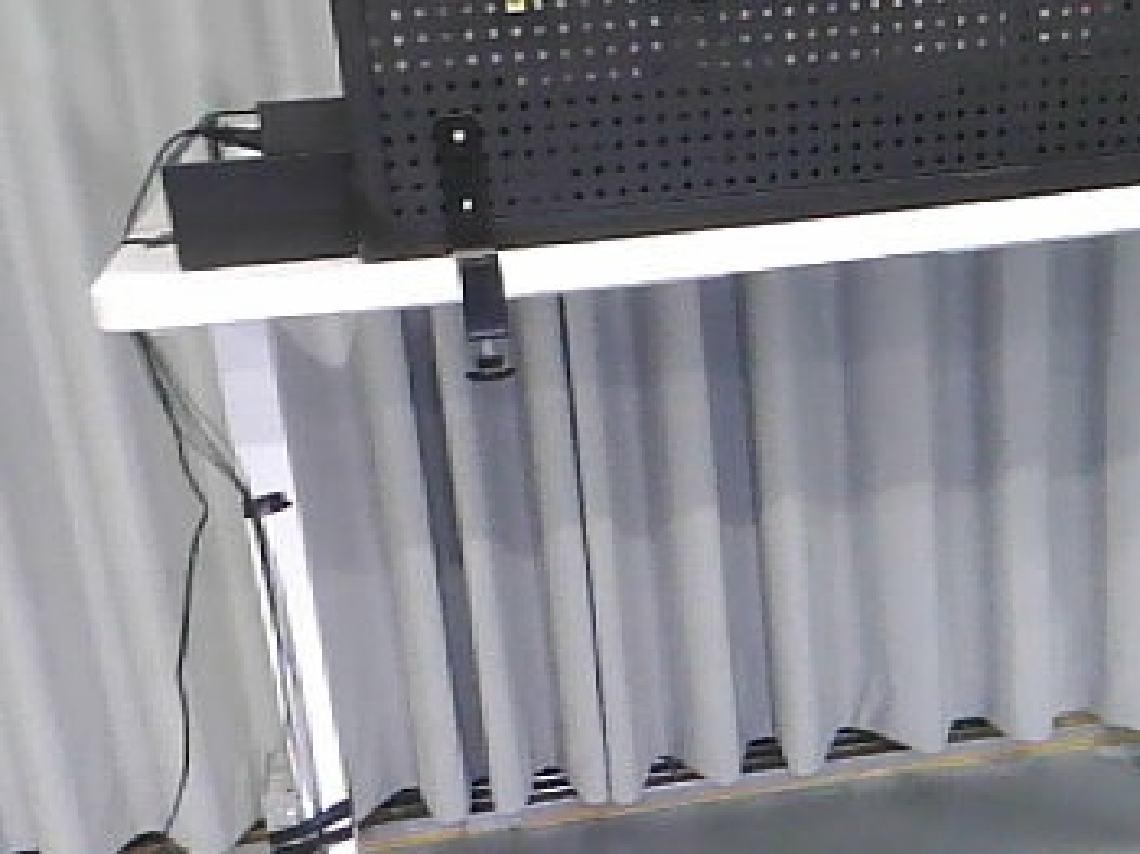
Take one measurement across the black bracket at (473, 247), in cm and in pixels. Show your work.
Real span ≈ 18.0 cm
Edges: (454, 115), (492, 379)
Span in pixels = √((492 − 454)² + (379 − 115)²) = 267 px
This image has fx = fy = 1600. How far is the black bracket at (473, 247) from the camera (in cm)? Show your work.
Distance from the camera = focal length × real span / span in pixels = 1600 × 18.0 / 267 = 107.9 cm
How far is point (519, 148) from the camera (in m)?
1.11
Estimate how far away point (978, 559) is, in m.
2.08
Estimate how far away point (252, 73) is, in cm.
170.9
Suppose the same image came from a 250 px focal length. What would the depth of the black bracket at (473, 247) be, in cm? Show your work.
Distance from the camera = focal length × real span / span in pixels = 250 × 18.0 / 267 = 16.9 cm
